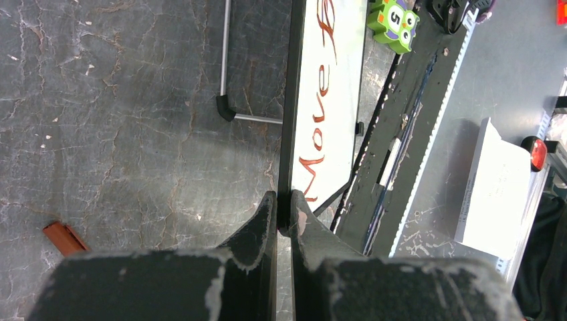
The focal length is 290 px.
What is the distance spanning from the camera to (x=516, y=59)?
54.8cm

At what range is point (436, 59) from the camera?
423 mm

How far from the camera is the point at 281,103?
304 millimetres

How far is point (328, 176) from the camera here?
216mm

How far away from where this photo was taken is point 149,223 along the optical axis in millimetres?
252

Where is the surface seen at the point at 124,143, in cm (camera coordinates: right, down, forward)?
(-13.4, -1.5, 23.5)

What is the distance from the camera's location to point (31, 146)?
20.6 centimetres

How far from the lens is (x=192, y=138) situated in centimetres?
26.2

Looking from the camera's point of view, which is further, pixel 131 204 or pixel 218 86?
pixel 218 86

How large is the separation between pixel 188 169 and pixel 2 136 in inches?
5.03

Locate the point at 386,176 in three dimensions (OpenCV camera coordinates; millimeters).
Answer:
(135, 22, 399)

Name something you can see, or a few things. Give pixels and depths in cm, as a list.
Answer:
- reddish marker cap [64, 237]: 21.6 cm

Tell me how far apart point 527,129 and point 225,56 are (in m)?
0.656

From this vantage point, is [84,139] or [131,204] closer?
[84,139]

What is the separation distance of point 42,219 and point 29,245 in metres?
0.021

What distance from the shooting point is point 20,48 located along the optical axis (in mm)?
197

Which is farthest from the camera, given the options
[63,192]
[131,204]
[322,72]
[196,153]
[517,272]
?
[517,272]

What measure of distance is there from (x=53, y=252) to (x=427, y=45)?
0.488m
